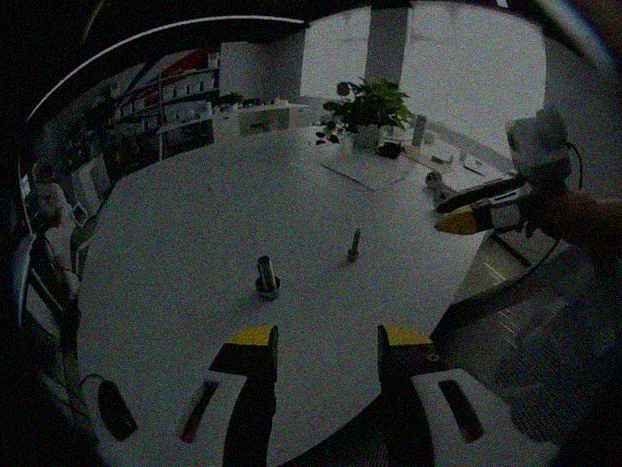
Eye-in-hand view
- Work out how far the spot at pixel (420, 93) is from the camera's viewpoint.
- About 79.1 in.
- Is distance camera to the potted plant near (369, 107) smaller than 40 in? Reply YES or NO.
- YES.
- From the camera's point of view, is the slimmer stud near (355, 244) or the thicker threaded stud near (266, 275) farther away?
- The slimmer stud.
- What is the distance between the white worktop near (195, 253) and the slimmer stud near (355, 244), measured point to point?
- About 11.6 in.
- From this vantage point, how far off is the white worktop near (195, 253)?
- About 13.2 in.
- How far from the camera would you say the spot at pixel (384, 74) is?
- About 83.7 in.
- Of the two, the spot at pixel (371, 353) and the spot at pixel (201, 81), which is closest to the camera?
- The spot at pixel (371, 353).
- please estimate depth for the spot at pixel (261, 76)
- About 167.2 in.
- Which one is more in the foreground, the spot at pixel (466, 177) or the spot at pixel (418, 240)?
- The spot at pixel (418, 240).
